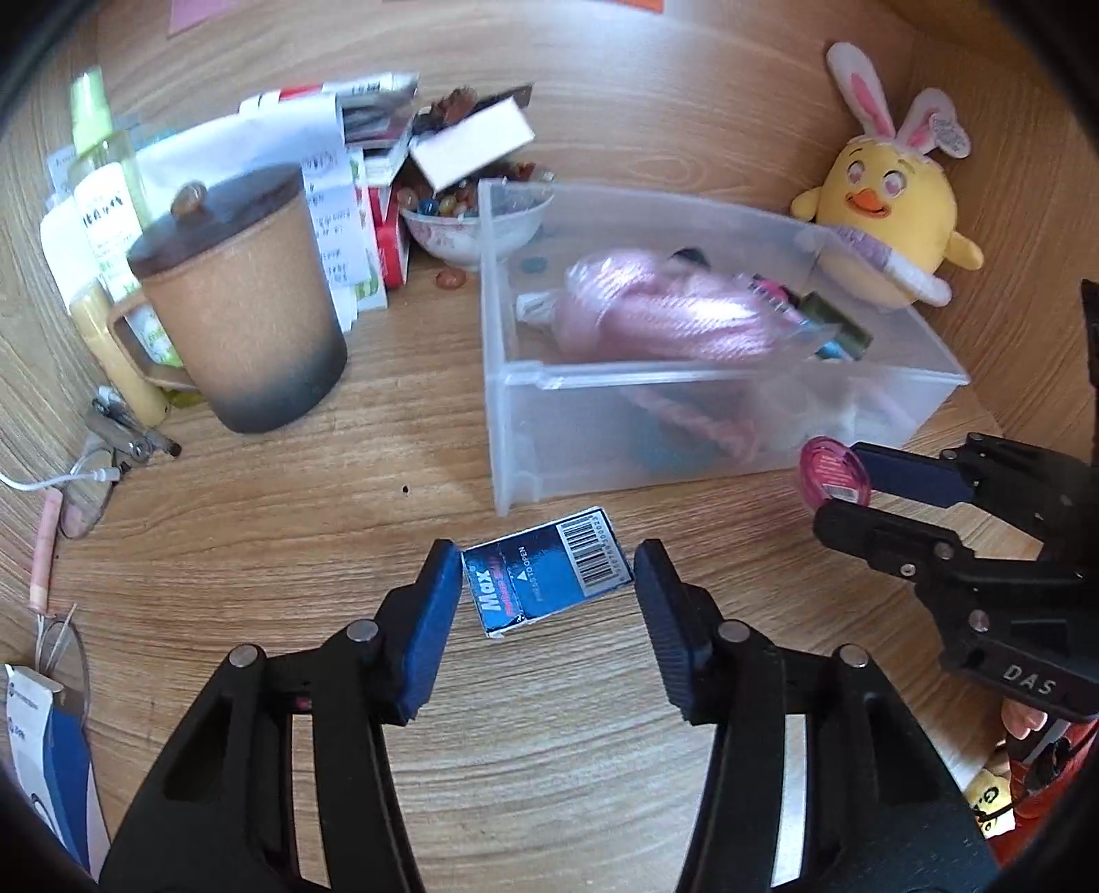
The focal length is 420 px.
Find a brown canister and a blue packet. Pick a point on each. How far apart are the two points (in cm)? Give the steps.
Brown canister: at (231, 274), depth ≈ 11.6 cm
Blue packet: at (540, 571), depth ≈ 11.8 cm
Difference across the image ≈ 15.5 cm
Depth difference = 11.8 - 11.6 = 0.2 cm
Distance = sqrt(difference across the image^2 + depth difference^2) = sqrt(15.5^2 + 0.2^2) = 15.5 cm
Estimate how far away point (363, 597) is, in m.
0.14
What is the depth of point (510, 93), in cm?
20.7
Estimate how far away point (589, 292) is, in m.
0.11
